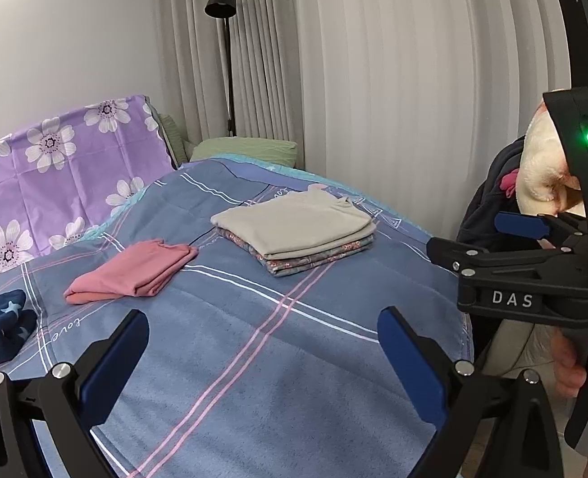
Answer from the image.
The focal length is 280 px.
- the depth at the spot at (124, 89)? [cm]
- The spot at (124, 89) sits about 114.7cm away.
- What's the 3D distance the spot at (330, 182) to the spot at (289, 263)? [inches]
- I get 17.9in.
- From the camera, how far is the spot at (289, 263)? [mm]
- Maybe 410mm.
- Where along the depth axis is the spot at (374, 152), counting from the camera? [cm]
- I'd estimate 101.4cm.
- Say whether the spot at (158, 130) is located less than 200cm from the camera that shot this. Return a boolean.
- True
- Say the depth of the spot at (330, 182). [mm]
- The depth is 803mm.
